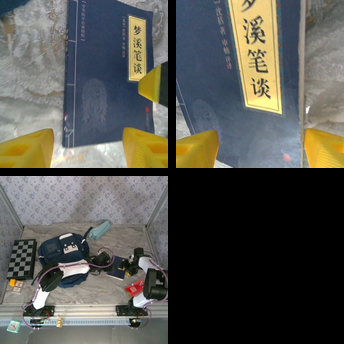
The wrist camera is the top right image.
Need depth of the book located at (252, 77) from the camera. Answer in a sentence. The book located at (252, 77) appears at a camera distance of 0.102 m.
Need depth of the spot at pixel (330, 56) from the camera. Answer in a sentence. The spot at pixel (330, 56) appears at a camera distance of 0.079 m.
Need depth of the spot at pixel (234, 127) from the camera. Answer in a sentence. The spot at pixel (234, 127) appears at a camera distance of 0.135 m.
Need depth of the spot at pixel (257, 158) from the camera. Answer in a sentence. The spot at pixel (257, 158) appears at a camera distance of 0.140 m.
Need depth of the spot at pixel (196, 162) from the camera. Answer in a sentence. The spot at pixel (196, 162) appears at a camera distance of 0.065 m.
